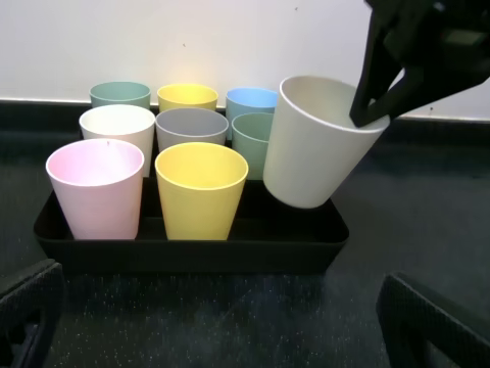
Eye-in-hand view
Question: 14 centimetres wide hole, the white cup pass or not
Answer: Yes

Question: Camera-to-black tray range in cm? Number only.
Answer: 26.7

Question: Give me the direct distance from the white cup seen at [319, 143] to the black tray seen at [190, 250]. Measure in cm. Number only.
Answer: 12.8

